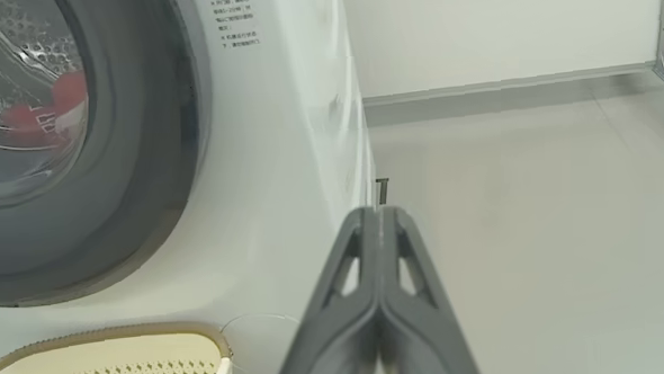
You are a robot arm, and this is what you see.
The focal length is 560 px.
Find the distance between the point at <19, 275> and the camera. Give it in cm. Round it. 49 cm
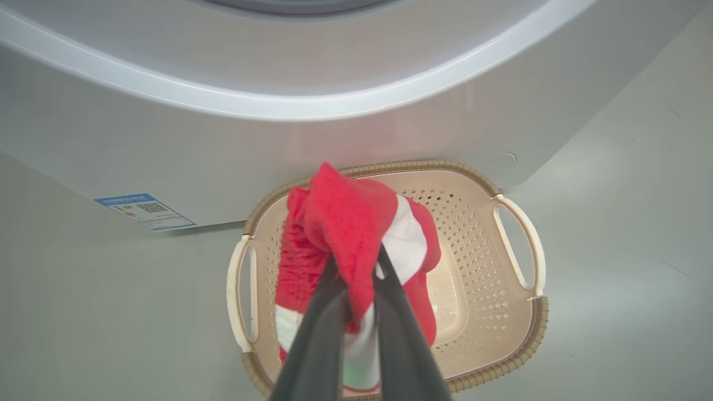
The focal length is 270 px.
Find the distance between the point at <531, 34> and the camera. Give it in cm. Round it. 19 cm
